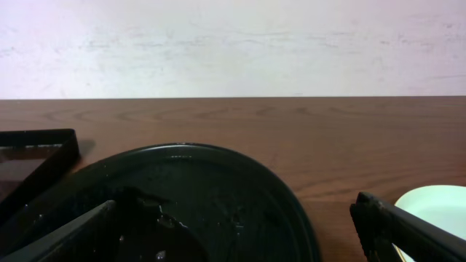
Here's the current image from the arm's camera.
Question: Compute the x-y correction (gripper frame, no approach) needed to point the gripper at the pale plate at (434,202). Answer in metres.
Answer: Move the gripper 0.248 metres to the right and 0.129 metres down.

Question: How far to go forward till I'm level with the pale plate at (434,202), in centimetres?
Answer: About 15.4 centimetres along the axis.

